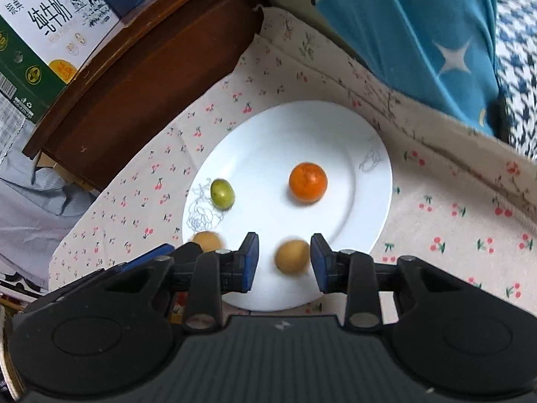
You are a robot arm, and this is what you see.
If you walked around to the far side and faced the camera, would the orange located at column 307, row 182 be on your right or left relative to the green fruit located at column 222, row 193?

Left

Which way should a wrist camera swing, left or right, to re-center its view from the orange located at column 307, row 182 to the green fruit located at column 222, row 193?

Left

